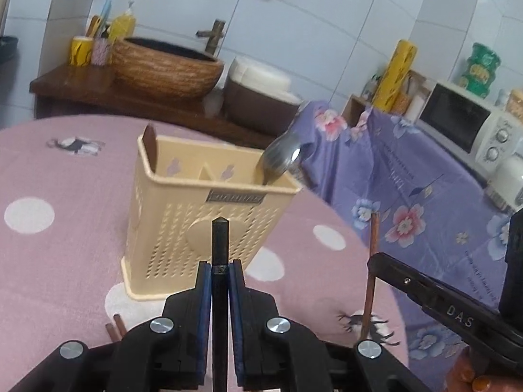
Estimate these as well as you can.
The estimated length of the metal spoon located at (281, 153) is five centimetres.
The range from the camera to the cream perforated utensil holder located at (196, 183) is twenty-one centimetres.
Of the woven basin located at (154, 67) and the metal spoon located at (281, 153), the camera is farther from the woven basin.
